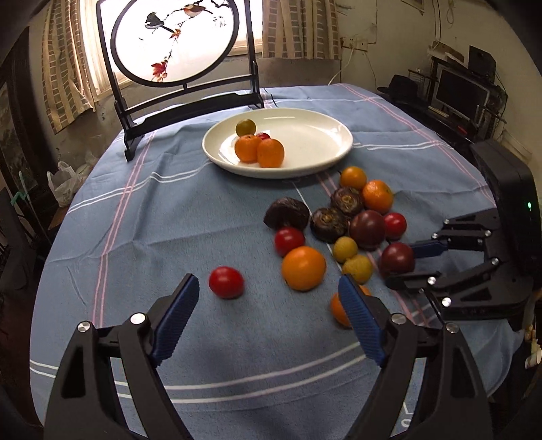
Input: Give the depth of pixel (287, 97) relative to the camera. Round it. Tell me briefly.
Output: Roughly 0.56 meters from the viewpoint.
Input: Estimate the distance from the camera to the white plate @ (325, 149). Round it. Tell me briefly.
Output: Maybe 0.33 meters.
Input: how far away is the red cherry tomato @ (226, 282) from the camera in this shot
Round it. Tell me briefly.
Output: The red cherry tomato @ (226, 282) sits about 0.17 meters away.
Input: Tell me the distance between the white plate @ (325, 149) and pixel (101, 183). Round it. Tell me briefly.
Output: It comes to 0.45 meters.
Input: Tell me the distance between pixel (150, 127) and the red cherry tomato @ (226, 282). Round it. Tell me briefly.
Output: Just about 0.46 meters.
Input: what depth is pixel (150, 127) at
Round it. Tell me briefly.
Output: Roughly 0.42 meters from the viewpoint.
